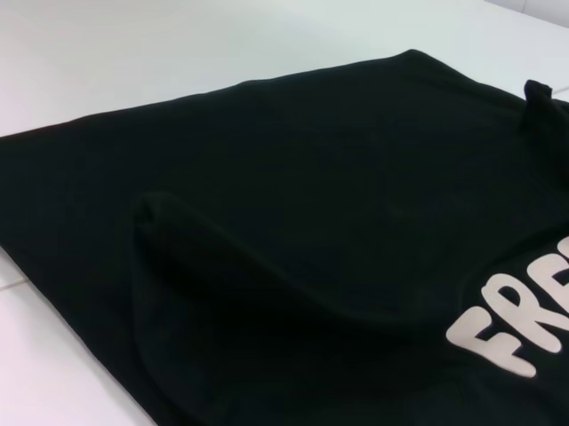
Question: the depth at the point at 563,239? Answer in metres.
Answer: approx. 0.372 metres

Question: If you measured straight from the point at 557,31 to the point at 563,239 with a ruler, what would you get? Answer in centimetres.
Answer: approx. 56.4 centimetres

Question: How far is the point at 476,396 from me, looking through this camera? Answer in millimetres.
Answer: approx. 259 millimetres

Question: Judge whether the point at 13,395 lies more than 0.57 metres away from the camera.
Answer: nope

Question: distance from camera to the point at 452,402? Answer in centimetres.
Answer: approx. 25.5 centimetres

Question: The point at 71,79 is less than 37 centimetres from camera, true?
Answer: nope

